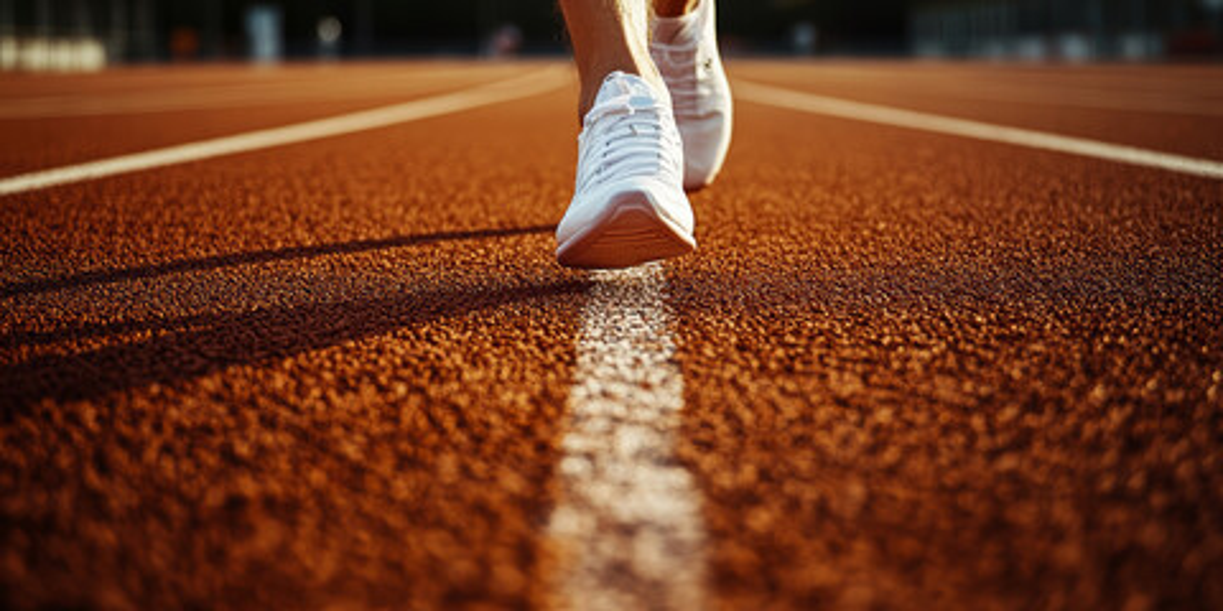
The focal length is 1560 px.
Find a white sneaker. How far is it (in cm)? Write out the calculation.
Pixel: (628, 182)
Opposite edges: (617, 266), (638, 77)
Size in the image = sqrt((638 - 617)^2 + (266 - 77)^2) = 190 px
Real size: about 14.2 cm
Distance = focal length * real size / size in the image = 1560 * 14.2 / 190 = 116.6 cm
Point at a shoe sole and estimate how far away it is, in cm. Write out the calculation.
Pixel: (625, 238)
Opposite edges: (556, 250), (679, 227)
Size in the image = sqrt((679 - 556)^2 + (250 - 227)^2) = 125 px
Real size: about 9.2 cm
Distance = focal length * real size / size in the image = 1560 * 9.2 / 125 = 114.8 cm
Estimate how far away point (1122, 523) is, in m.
0.78
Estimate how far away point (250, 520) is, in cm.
78.9
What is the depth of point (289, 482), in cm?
82.1
